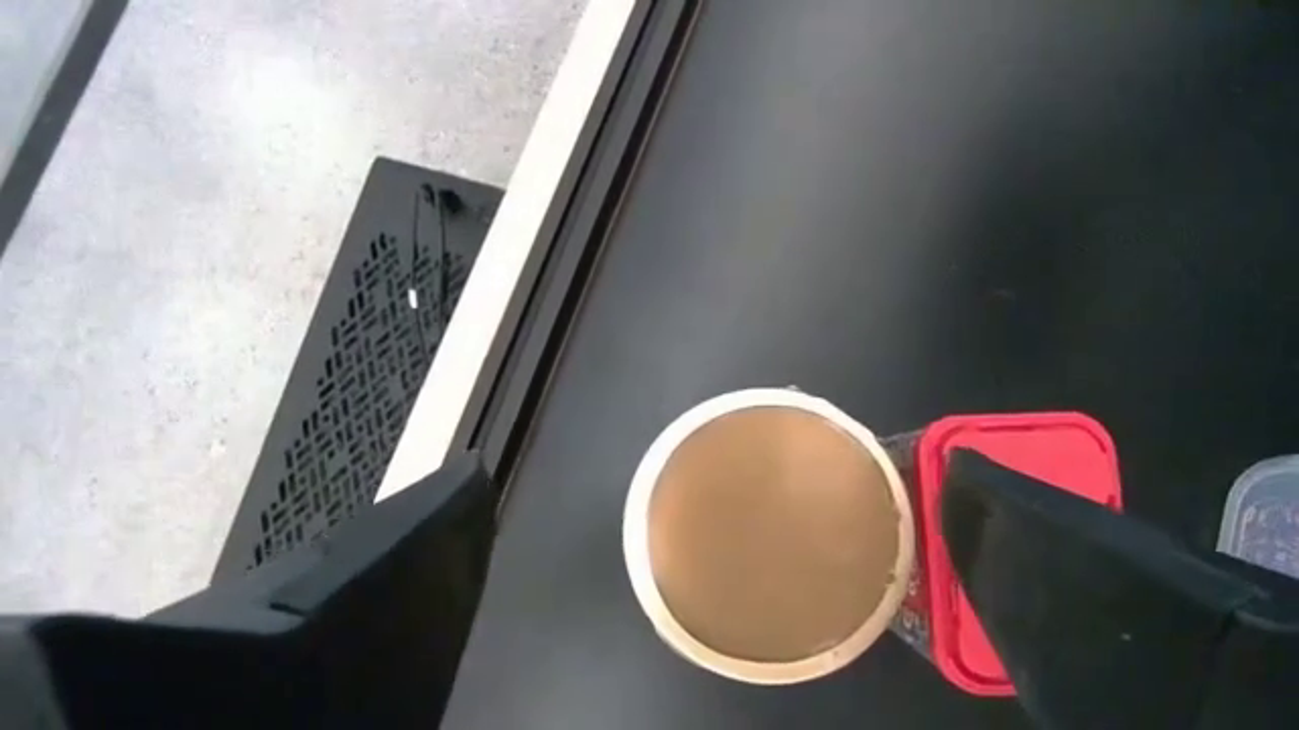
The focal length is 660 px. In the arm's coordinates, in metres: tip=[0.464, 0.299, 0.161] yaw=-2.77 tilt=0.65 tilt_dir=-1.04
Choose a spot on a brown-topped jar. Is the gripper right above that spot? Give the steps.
Brown-topped jar: at (766, 532)
Where the gripper would land: (718, 497)
Error right in the picture: about 0.008 m
Error up in the picture: about -0.006 m
Picture right, in the arm's axes = (cos(yaw), sin(yaw)) = (cos(-2.77), sin(-2.77)) = (-0.932, -0.363)
Picture up, in the arm's axes = (-sin(yaw), cos(yaw)) = (0.363, -0.932)
Move = error right * picture right + error up * picture up = 0.008 * (-0.932, -0.363) + (-0.006) * (0.363, -0.932) = (-0.010, 0.003) m
New position = tip + move = (0.464, 0.299) + (-0.010, 0.003) = (0.454, 0.302) m
Length of the move = sqrt((-0.010)^2 + 0.003^2) = 0.010 m
Lined up (within 0.02 m)? 0.010 < 0.02, so yes
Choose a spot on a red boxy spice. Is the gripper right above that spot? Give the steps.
Red boxy spice: at (1038, 449)
Where the gripper would land: (718, 497)
Error right in the picture: about 0.077 m
Error up in the picture: about 0.015 m
Picture right, in the arm's axes = (cos(yaw), sin(yaw)) = (cos(-2.77), sin(-2.77)) = (-0.932, -0.363)
Picture up, in the arm's axes = (-sin(yaw), cos(yaw)) = (0.363, -0.932)
Move = error right * picture right + error up * picture up = 0.077 * (-0.932, -0.363) + 0.015 * (0.363, -0.932) = (-0.066, -0.042) m
New position = tip + move = (0.464, 0.299) + (-0.066, -0.042) = (0.398, 0.257) m
Length of the move = sqrt((-0.066)^2 + (-0.042)^2) = 0.078 m
Lined up (within 0.02 m)? 0.078 >= 0.02, so no
